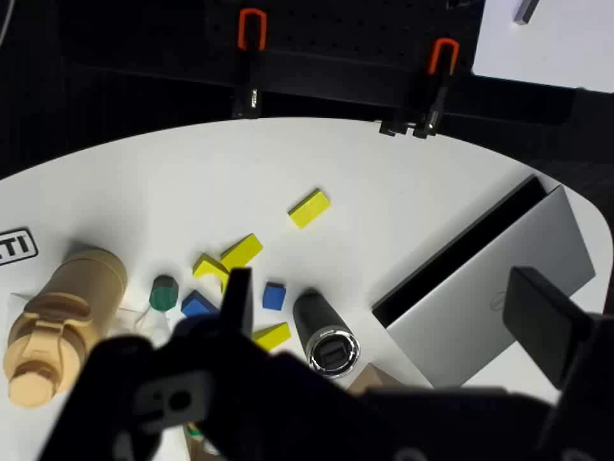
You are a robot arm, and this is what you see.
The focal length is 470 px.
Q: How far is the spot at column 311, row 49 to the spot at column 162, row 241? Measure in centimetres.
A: 32.3 cm
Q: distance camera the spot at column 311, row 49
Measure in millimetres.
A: 571 mm
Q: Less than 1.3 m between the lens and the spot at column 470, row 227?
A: yep
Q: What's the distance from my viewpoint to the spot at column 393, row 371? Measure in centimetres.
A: 79.2 cm
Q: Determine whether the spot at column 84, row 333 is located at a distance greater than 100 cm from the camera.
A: nope
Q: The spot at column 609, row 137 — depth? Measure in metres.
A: 1.829 m
